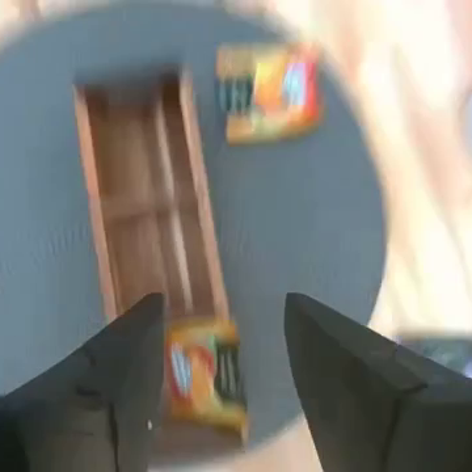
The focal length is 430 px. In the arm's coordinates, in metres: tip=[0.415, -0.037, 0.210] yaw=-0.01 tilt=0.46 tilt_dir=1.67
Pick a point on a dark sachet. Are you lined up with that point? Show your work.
Dark sachet: pixel (443, 348)
Where the gripper would land: (219, 293)
Gap right in the image ≈ 0.167 m
Gap up in the image ≈ -0.040 m
Image right, in the arm's axes = (cos(yaw), sin(yaw)) = (cos(-0.01), sin(-0.01)) = (1.000, -0.010)
Image up, in the arm's axes = (-sin(yaw), cos(yaw)) = (0.010, 1.000)
Move = gap right × image right + gap up × image up = 0.167 × (1.000, -0.010) + (-0.040) × (0.010, 1.000) = (0.167, -0.042) m
Target = tip + move = (0.415, -0.037) + (0.167, -0.042) = (0.582, -0.079) m
Length of the move = √(0.167² + (-0.042)²) = 0.172 m
Lined up (within 0.02 m)? 0.172 ≥ 0.02, so no
